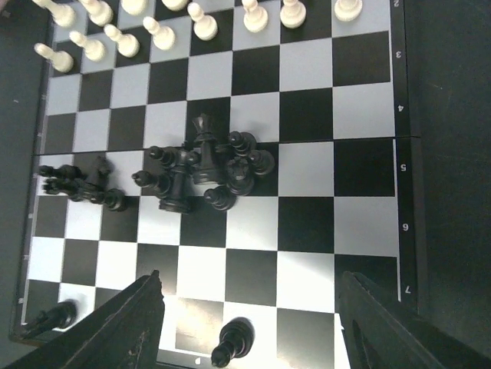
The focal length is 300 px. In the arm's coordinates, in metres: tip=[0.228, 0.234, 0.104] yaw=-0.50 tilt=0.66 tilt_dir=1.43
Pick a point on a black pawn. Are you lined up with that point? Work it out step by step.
Black pawn: pixel (219, 197)
Where the gripper would land if it went straight down: (286, 264)
Error right in the image ~ -0.035 m
Error up in the image ~ 0.038 m
Image right, in the arm's axes = (cos(yaw), sin(yaw)) = (cos(-0.50), sin(-0.50)) = (0.878, -0.479)
Image up, in the arm's axes = (-sin(yaw), cos(yaw)) = (0.479, 0.878)
Move = error right * image right + error up * image up = -0.035 * (0.878, -0.479) + 0.038 * (0.479, 0.878) = (-0.013, 0.050) m
New position = tip + move = (0.228, 0.234) + (-0.013, 0.050) = (0.215, 0.284) m
Distance to move = sqrt((-0.013)**2 + 0.050**2) = 0.052 m
Lined up (within 0.02 m)? 0.052 >= 0.02, so no
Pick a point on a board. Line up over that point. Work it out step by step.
Board: pixel (317, 88)
Where the gripper would land if it went straight down: (286, 264)
Error right in the image ~ 0.022 m
Error up in the image ~ 0.102 m
Image right, in the arm's axes = (cos(yaw), sin(yaw)) = (cos(-0.50), sin(-0.50)) = (0.878, -0.479)
Image up, in the arm's axes = (-sin(yaw), cos(yaw)) = (0.479, 0.878)
Move = error right * image right + error up * image up = 0.022 * (0.878, -0.479) + 0.102 * (0.479, 0.878) = (0.068, 0.079) m
New position = tip + move = (0.228, 0.234) + (0.068, 0.079) = (0.296, 0.313) m
Distance to move = sqrt(0.068**2 + 0.079**2) = 0.104 m
Lined up before the move (within 0.02 m)? 0.104 >= 0.02, so no
